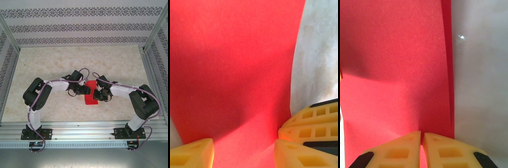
> If I wanted my jaws lined up with the red paper at pixel (226, 68), how far would I slide sideways? Answer in a sentence.
In the left-right direction, the red paper at pixel (226, 68) is displaced from the claw by 0.4 inches to the left.
> Up or down, and how much, to bring the fingers in line with the red paper at pixel (226, 68) in the wrist camera picture? Answer in a sentence.
In tool coordinates, the vertical delta from the gripper's pointing axis to the red paper at pixel (226, 68) is 1.7 inches up.
> Need depth of the red paper at pixel (226, 68) from the camera. Answer in a sentence.
The red paper at pixel (226, 68) sits 3.7 inches from the camera.
